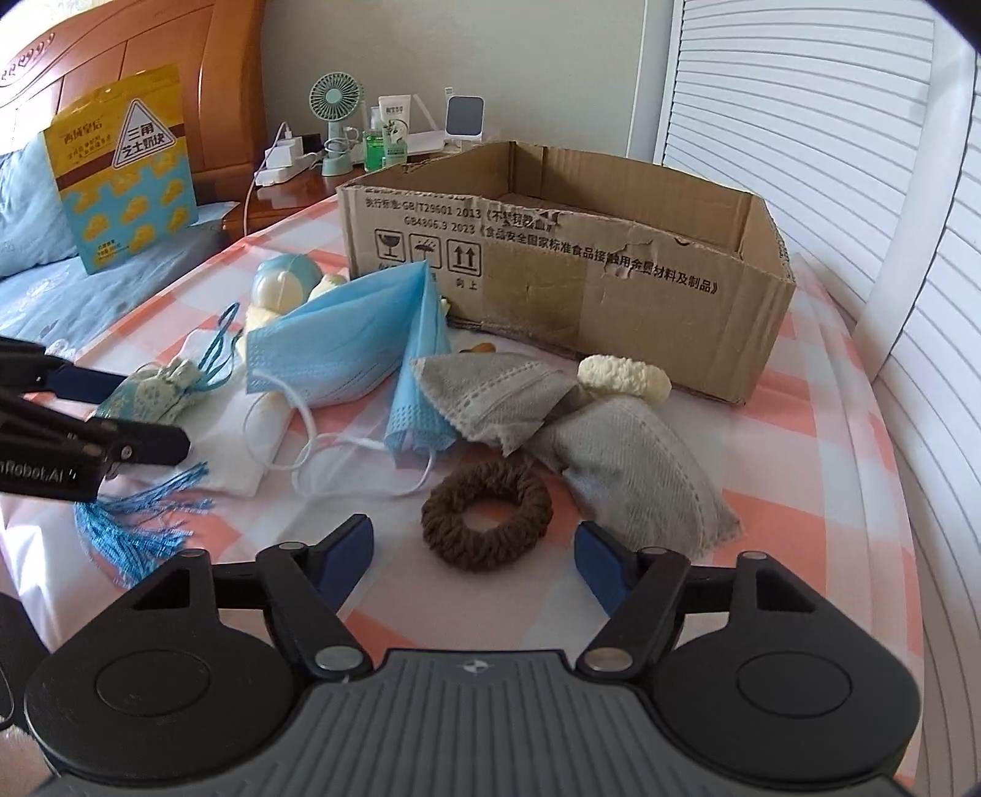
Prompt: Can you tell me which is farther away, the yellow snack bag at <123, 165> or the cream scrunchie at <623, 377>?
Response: yellow snack bag

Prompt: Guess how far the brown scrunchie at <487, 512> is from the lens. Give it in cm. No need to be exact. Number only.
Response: 17

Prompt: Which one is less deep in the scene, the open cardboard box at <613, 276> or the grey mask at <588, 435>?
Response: grey mask

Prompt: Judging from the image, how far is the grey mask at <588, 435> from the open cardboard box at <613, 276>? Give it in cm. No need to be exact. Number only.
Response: 8

